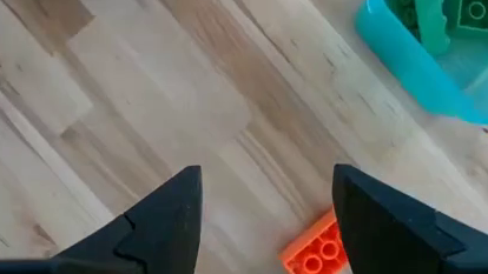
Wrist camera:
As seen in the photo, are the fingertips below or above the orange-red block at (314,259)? Above.
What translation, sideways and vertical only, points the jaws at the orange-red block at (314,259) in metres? Right: 0.045 meters, down: 0.139 meters.
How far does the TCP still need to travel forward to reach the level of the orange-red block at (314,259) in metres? 0.126 meters.
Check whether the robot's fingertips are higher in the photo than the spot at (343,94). No.
